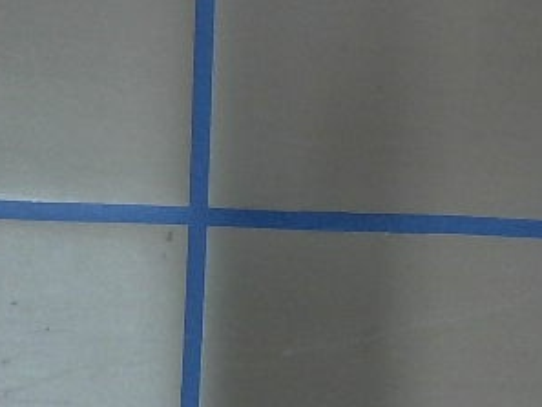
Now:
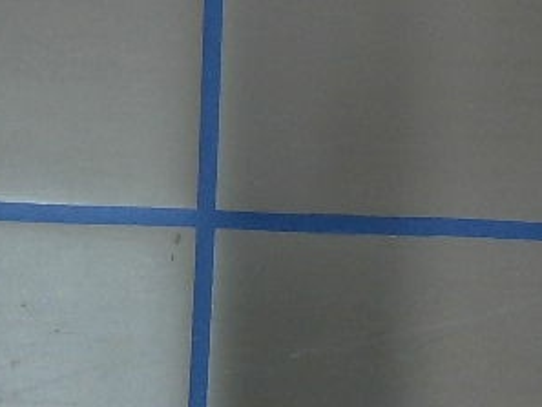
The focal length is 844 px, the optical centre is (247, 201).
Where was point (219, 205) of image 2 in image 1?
[212, 202]
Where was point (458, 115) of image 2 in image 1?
[452, 112]
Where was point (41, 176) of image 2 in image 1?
[31, 173]
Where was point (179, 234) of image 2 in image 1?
[171, 232]
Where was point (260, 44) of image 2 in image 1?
[252, 40]
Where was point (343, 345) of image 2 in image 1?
[337, 343]
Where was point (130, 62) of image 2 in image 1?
[121, 59]
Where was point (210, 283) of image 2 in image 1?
[203, 281]
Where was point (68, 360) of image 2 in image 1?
[59, 359]
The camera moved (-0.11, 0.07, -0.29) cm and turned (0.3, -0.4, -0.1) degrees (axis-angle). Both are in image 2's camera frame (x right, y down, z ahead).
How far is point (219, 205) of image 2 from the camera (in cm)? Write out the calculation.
Same point in image 1: (212, 202)
Lens distortion: small
Corrected for the turn = (212, 202) rotated by (-0.3, 0.4, 0.1) degrees = (218, 206)
Shift in x = 218 - 219 = -1 px, too small to triangulate
Depth: about 45.3 cm
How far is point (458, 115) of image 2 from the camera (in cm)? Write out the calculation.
Same point in image 1: (452, 112)
Lens distortion: small
Corrected for the turn = (452, 112) rotated by (-0.3, 0.4, 0.1) degrees = (458, 117)
Shift in y = 117 - 115 = 2 px, too small to triangulate
Depth: about 45.1 cm
